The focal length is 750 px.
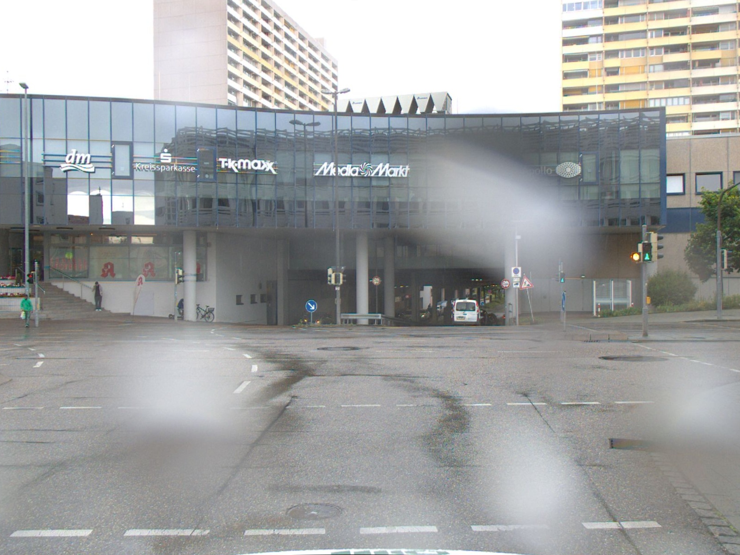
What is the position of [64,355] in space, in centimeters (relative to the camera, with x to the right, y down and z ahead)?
(-761, 186, 1842)

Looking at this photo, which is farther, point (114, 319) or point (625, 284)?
point (625, 284)

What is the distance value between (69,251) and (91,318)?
5.62 m

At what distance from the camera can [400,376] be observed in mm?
12804

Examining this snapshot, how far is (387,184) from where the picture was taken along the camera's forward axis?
4739 centimetres

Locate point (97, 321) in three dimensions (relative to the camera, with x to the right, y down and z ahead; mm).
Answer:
(-15532, 2385, 42168)

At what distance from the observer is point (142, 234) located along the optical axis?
157 feet

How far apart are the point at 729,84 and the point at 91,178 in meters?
40.3

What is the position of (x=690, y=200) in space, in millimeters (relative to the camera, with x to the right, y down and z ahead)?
(22415, -5170, 52858)

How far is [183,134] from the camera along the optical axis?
43.5m

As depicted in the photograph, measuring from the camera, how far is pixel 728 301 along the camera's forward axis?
42431 millimetres

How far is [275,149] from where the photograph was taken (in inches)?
1798

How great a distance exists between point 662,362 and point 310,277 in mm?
54797

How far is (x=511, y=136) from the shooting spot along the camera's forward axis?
47.8 m

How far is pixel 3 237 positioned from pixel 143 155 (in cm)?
993

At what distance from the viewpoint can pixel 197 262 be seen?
47001 mm

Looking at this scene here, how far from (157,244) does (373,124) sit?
15.7 meters

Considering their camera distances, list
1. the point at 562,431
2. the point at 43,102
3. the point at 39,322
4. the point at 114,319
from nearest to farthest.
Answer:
the point at 562,431, the point at 39,322, the point at 43,102, the point at 114,319

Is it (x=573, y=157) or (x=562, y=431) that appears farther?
(x=573, y=157)

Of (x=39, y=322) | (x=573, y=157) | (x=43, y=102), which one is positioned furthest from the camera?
(x=573, y=157)

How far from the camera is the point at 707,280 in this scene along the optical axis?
52554 mm

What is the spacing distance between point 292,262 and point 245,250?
7270mm

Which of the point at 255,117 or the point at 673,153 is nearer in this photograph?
the point at 255,117
